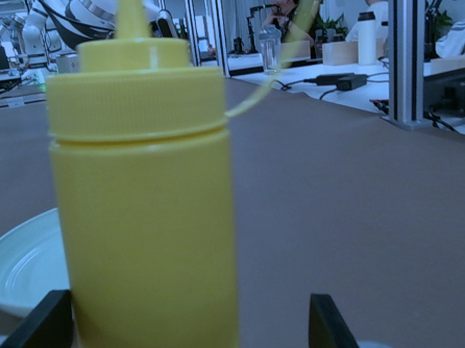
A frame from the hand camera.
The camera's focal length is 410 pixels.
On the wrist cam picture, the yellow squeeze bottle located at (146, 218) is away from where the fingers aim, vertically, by 47 mm up.
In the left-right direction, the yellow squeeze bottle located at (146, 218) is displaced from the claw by 11 mm to the left.
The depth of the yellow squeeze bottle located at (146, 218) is 115 mm.
